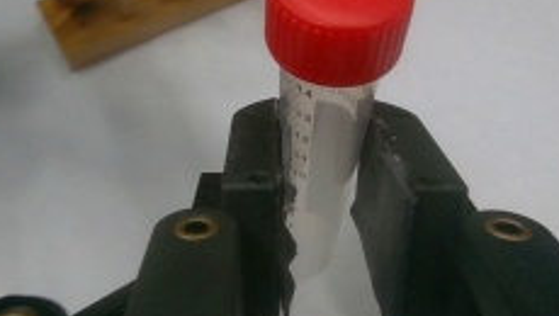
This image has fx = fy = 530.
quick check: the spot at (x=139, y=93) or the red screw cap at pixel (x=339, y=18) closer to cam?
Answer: The red screw cap at pixel (x=339, y=18).
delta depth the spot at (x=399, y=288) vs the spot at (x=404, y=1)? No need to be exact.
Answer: 0.02 m.
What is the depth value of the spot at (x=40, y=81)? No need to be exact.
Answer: 0.32 m.
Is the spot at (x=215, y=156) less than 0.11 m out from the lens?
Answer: No.
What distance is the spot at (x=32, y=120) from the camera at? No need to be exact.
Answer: 0.30 m.
